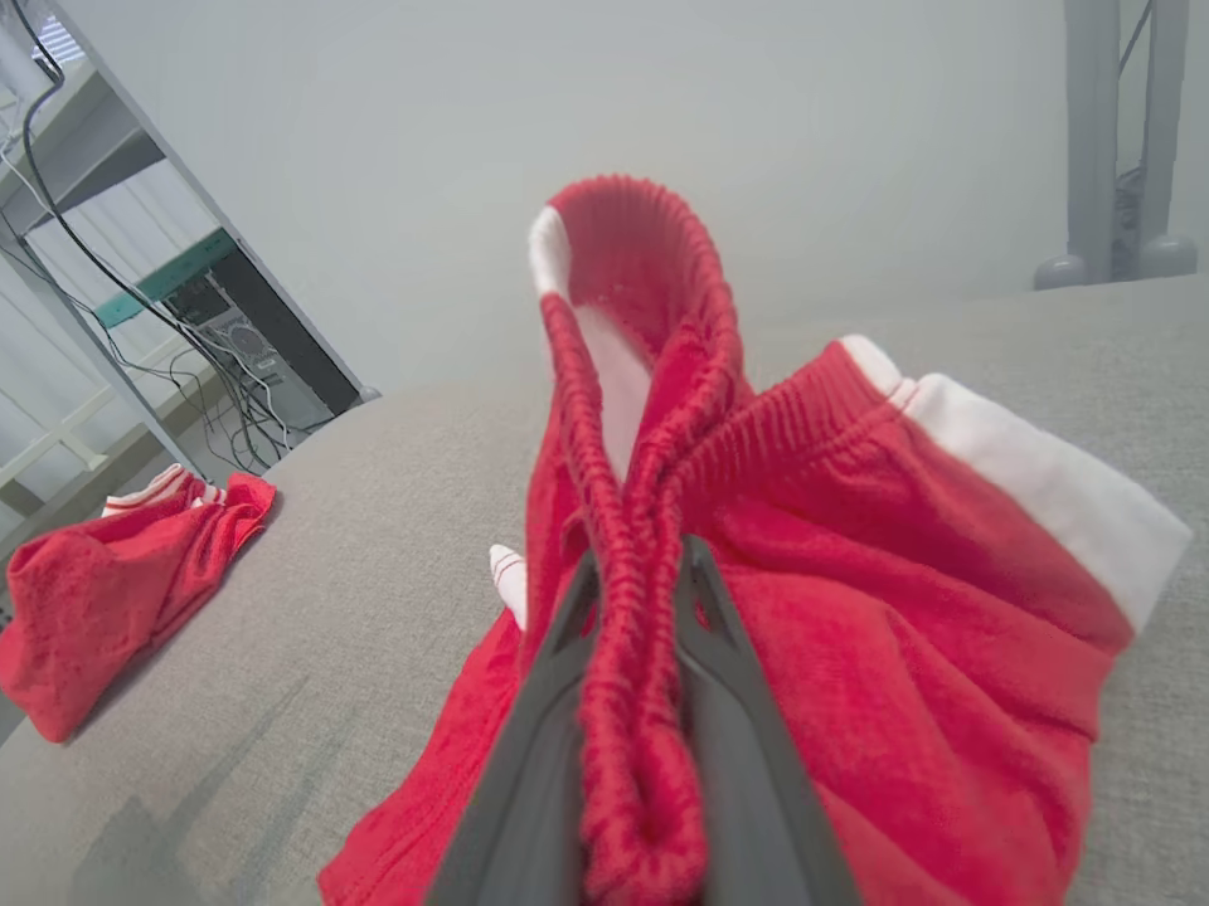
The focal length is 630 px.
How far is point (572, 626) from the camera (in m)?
0.080
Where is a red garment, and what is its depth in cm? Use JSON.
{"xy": [116, 576], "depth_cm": 34.4}
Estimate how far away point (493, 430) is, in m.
0.402
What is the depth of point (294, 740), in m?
0.253
